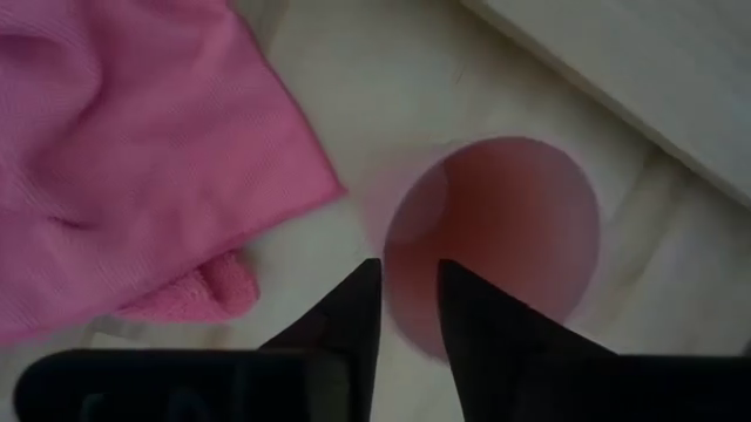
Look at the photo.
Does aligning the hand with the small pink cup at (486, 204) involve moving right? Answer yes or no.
yes
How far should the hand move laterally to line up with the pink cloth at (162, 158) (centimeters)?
11.6 centimetres to the left
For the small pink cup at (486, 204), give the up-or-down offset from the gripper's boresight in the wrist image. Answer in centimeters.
0.4 centimetres up
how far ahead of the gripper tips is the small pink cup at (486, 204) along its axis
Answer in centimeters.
approx. 5.8 centimetres
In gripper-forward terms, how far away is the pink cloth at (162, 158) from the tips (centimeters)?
approx. 8.6 centimetres
